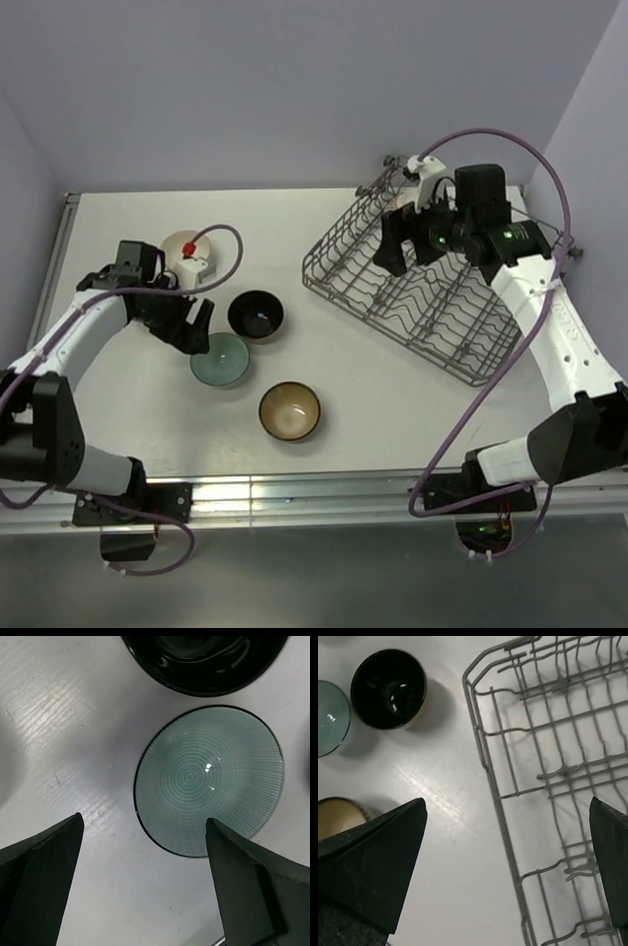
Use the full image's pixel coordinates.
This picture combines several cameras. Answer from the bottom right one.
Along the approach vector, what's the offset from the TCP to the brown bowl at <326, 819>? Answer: 12.4 centimeters
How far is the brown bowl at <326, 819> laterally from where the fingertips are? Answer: 27.2 centimeters to the left
